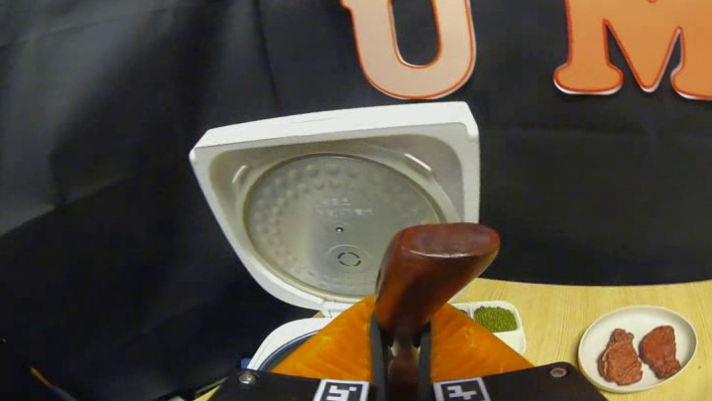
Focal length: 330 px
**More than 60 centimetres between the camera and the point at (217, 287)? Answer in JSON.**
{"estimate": true}

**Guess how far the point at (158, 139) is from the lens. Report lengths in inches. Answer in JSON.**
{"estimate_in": 27.9}

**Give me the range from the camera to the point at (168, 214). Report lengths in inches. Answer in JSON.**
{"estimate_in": 28.5}

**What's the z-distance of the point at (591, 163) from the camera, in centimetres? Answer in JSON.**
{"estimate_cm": 44.2}

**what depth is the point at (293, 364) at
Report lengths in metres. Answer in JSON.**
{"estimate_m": 0.092}

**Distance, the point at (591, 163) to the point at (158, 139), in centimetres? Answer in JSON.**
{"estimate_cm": 98.2}

